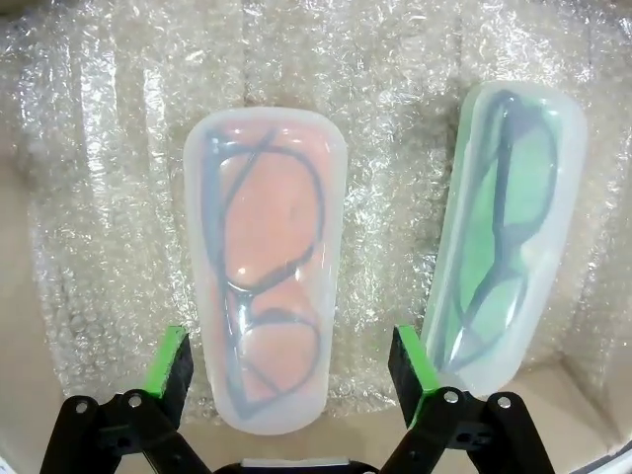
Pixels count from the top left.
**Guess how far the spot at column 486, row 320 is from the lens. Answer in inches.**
The spot at column 486, row 320 sits about 6.3 in away.

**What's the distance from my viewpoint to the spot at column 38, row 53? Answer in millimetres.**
The depth is 111 mm.

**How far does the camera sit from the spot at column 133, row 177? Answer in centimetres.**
14.3 cm, roughly.

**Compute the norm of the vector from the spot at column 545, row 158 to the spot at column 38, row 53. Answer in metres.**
Approximately 0.234 m.

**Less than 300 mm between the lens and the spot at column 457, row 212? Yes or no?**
Yes

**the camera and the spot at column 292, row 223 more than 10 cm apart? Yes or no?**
Yes

